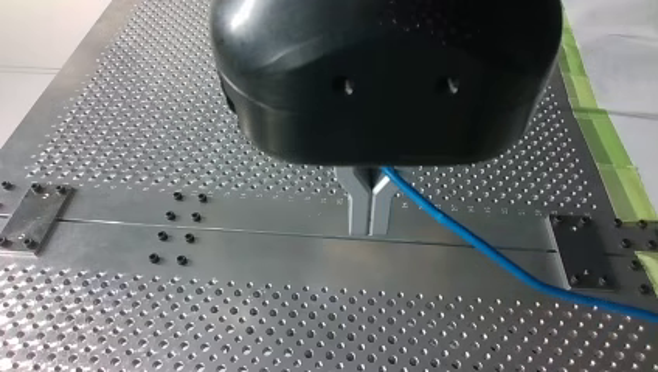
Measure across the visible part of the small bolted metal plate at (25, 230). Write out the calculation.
Physical span ≈ 9.8 cm
Edges: (14, 254), (52, 184)
Apparent span = sqrt((52 - 14)^2 + (254 - 184)^2) = 80 px
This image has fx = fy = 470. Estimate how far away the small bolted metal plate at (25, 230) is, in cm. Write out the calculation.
Depth = focal length * physical span / apparent span = 470 * 9.8 / 80 = 57.6 cm
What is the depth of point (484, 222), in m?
0.560
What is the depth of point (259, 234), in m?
0.542
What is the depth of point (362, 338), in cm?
46.3
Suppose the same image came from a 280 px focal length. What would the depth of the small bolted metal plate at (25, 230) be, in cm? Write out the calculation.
Depth = focal length * physical span / apparent span = 280 * 9.8 / 80 = 34.3 cm
